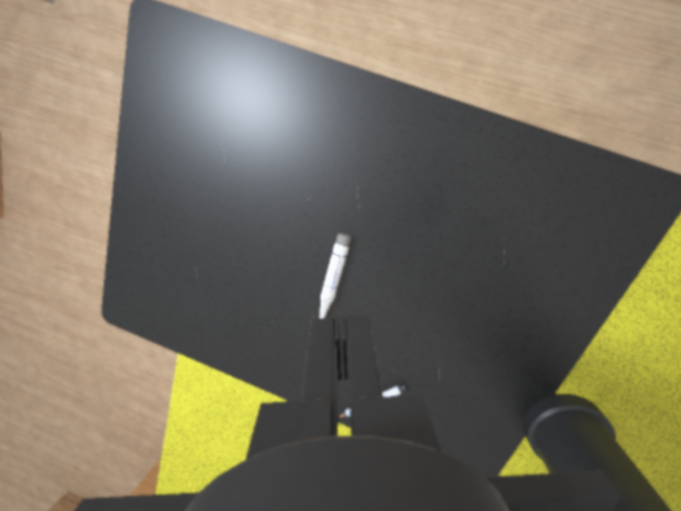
0.63 metres — is the marker at (334,272) closer than that to the camera?
yes
Find the distance between the spot at (603,263) and the camera.
0.315 metres
Identify whichever of the spot at (408,94) and the spot at (166,147) lies farther from the camera.
the spot at (166,147)
What's the distance from my viewpoint to the spot at (47,372)?
1.676 metres
Less than 0.22 metres between the lens and the spot at (357,206)?
no
Relative to the camera, is the spot at (646,334) farther off than the spot at (531,104)?
no
